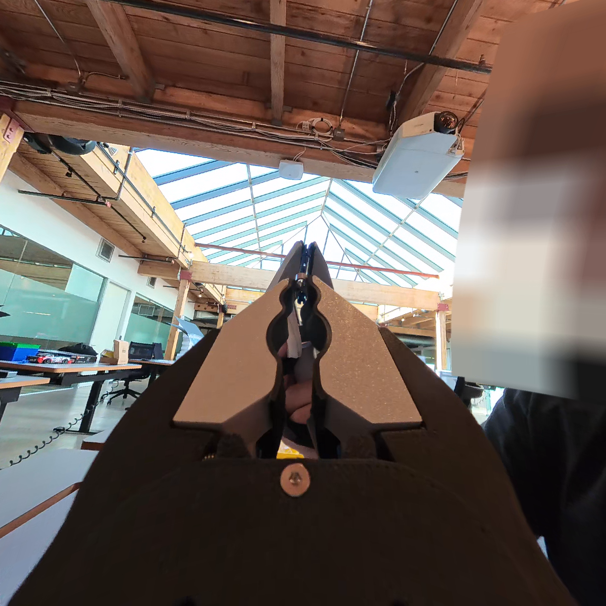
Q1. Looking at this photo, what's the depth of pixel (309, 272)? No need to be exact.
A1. 0.18 meters, roughly.

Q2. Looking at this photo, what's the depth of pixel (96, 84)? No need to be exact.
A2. 2.40 meters, roughly.

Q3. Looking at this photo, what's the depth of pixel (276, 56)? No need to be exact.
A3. 1.93 meters, roughly.

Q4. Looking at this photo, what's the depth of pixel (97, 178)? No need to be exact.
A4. 3.58 meters, roughly.

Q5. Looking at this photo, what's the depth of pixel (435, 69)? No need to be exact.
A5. 1.94 meters, roughly.

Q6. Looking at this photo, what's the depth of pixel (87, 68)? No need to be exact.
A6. 2.41 meters, roughly.

